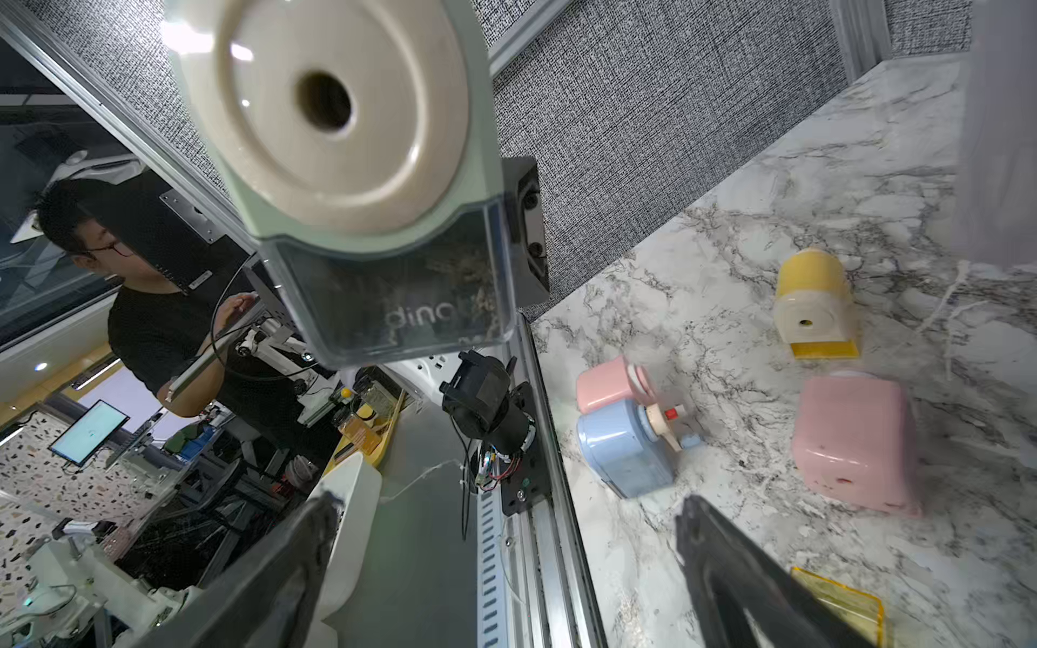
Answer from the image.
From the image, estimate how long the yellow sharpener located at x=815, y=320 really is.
9.8 cm
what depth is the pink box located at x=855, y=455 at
22.3 cm
